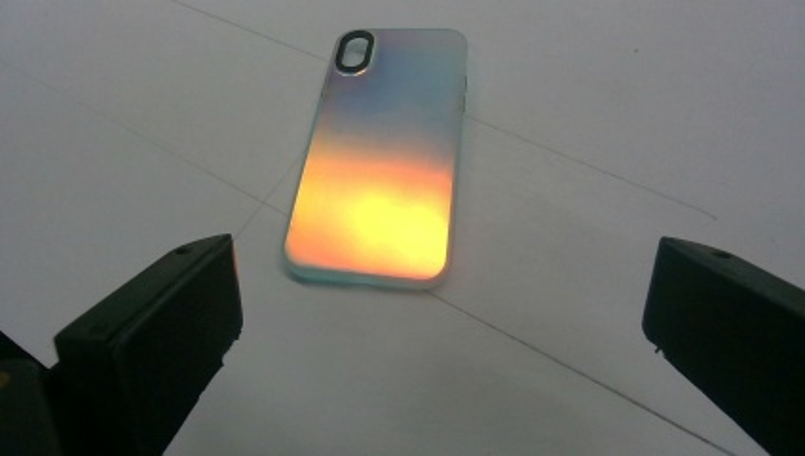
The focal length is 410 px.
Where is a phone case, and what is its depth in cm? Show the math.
Pixel: (371, 225)
Edges: (307, 148), (456, 162)
Apparent size = sqrt((456 - 307)**2 + (162 - 148)**2) = 150 px
True size ~ 7.6 cm
Depth = focal length * true size / apparent size = 410 * 7.6 / 150 = 20.8 cm
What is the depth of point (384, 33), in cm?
24.3
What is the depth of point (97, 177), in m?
0.216
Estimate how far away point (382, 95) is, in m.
0.224
